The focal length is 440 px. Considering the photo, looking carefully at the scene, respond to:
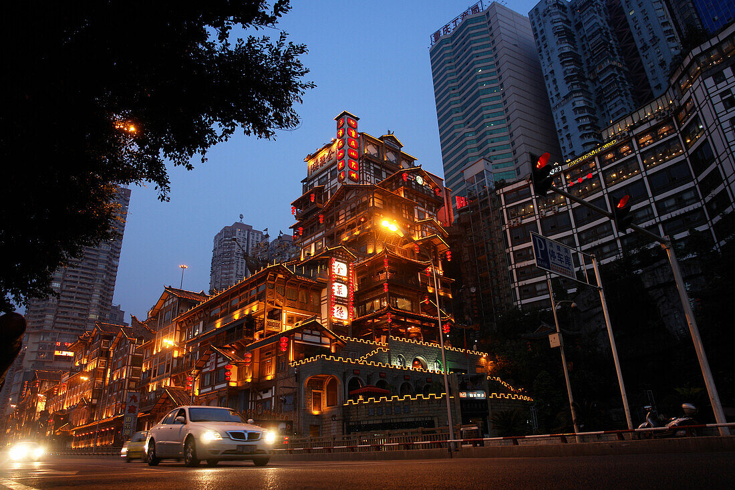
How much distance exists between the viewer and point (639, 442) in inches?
496

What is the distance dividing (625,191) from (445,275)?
29846mm

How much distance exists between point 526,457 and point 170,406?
51.7 m

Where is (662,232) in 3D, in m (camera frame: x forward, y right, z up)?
(57.34, 38.06, 1.64)

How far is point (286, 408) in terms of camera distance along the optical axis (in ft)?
125

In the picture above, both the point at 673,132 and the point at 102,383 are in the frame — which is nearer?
the point at 673,132

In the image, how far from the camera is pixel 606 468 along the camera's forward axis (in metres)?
6.77

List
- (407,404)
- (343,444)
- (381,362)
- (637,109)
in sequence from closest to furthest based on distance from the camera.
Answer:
(343,444) < (407,404) < (381,362) < (637,109)

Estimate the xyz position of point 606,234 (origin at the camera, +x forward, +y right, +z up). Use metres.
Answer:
(62.47, 33.57, 1.41)

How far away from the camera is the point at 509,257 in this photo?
231 feet

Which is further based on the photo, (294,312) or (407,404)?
(294,312)

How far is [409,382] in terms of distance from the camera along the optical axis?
43.0 meters

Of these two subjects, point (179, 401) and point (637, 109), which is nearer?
point (179, 401)

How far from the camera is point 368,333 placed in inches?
2083

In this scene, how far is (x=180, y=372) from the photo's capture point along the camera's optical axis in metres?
58.8

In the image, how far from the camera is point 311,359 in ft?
125

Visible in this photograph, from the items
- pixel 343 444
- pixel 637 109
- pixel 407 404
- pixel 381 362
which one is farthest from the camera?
pixel 637 109

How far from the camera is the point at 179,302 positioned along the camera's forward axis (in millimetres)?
64750

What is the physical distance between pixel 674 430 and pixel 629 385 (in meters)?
35.3

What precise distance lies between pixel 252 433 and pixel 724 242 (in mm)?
54633

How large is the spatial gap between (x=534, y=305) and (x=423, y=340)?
18572mm

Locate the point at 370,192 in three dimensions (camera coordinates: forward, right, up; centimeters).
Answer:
(6216, 42, 729)

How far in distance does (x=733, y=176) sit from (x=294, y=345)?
48366mm
